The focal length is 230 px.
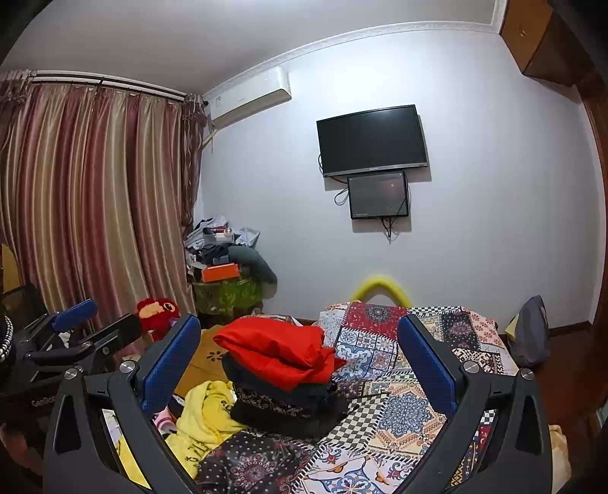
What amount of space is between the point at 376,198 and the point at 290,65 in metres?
1.357

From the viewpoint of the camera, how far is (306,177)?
5.436 ft

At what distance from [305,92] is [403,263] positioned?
1.461 meters

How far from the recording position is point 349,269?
1626 millimetres

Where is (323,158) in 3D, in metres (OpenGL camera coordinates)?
(0.185, 0.622, -1.489)

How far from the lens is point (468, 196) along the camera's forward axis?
1.152 metres

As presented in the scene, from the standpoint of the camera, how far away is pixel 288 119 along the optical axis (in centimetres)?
163.1

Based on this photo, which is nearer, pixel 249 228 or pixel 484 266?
pixel 484 266

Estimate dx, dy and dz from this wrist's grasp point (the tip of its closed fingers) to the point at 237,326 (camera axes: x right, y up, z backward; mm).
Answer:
(-122, -119, -326)

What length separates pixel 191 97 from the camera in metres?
1.753

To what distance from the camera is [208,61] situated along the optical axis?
138.0cm

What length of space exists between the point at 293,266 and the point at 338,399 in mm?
1358

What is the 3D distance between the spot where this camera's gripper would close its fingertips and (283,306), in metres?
1.866

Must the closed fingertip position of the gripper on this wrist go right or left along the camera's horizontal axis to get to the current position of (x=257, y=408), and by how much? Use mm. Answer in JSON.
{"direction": "left", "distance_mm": 89}

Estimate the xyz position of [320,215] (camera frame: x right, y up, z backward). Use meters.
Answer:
(0.174, 0.253, -1.656)

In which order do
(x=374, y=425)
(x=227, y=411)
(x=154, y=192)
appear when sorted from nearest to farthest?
1. (x=374, y=425)
2. (x=227, y=411)
3. (x=154, y=192)

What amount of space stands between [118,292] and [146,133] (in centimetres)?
126.9

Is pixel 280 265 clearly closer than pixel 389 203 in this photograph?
No

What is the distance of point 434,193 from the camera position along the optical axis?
49.64 inches

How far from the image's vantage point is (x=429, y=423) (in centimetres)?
34.3

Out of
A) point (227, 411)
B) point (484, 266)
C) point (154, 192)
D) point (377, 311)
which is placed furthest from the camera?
point (154, 192)

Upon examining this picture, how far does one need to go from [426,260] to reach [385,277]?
1.008 ft

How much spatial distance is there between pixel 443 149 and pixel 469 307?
1.060 metres

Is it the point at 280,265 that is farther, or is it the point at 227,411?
the point at 280,265

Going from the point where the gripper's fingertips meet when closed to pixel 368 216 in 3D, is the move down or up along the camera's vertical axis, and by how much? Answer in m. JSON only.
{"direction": "up", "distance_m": 0.255}

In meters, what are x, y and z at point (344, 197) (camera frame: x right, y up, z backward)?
(0.330, 0.369, -1.552)

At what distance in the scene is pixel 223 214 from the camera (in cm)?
207.7
